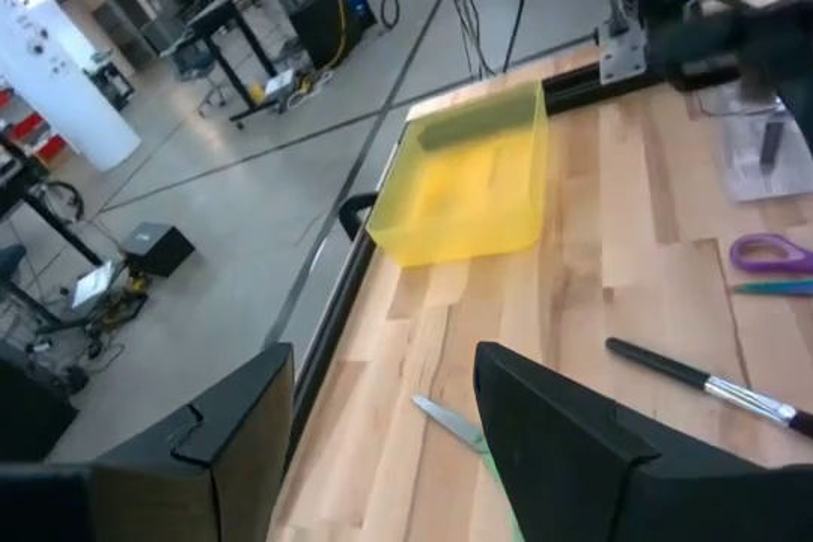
### From the wrist camera, does the silver ferrule located at x=764, y=405 show up left or right of the gripper?
right

### Report the depth value at the silver ferrule located at x=764, y=405. I need it in centimetres.
approx. 30.0 centimetres

